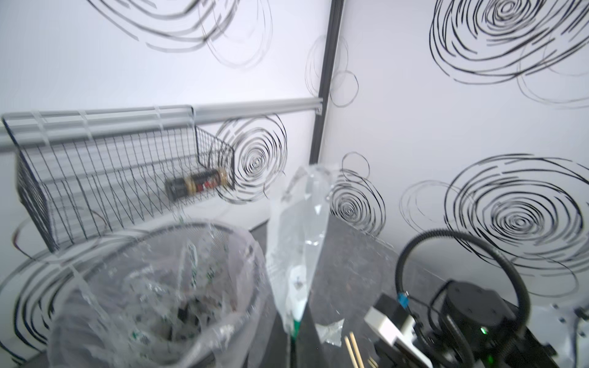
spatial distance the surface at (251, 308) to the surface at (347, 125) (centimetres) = 69.4
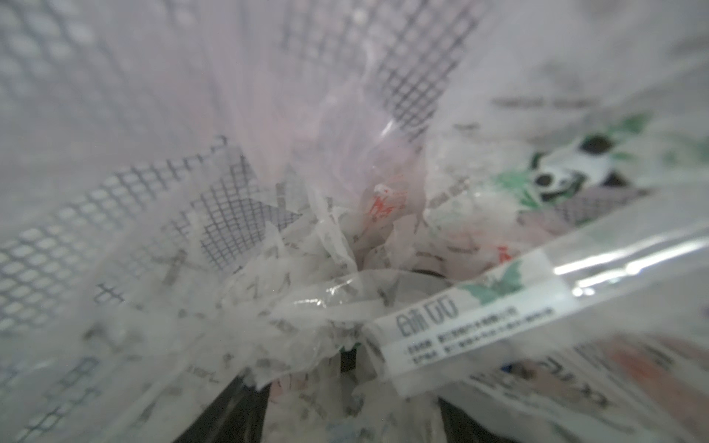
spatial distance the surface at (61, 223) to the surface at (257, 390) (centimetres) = 6.8
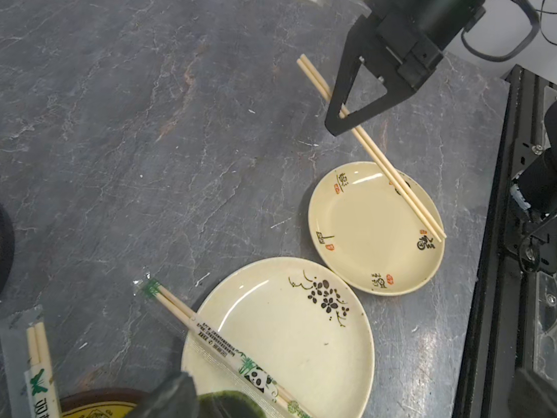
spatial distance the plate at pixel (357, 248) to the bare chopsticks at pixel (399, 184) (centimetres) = 7.6
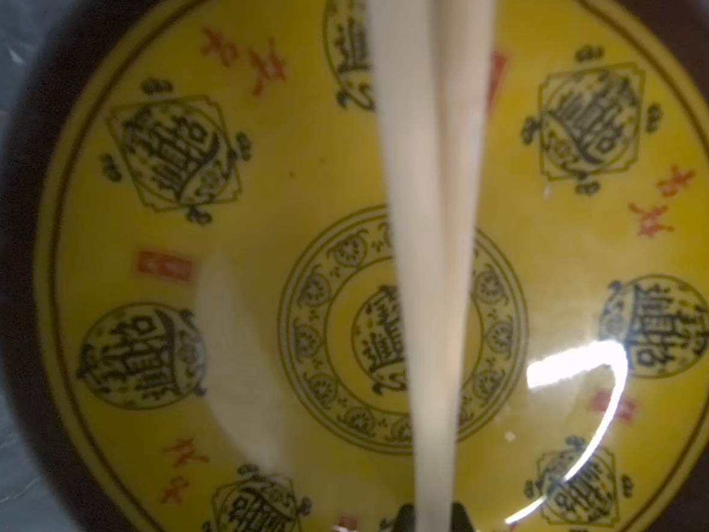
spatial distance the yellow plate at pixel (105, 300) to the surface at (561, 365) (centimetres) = 9.5
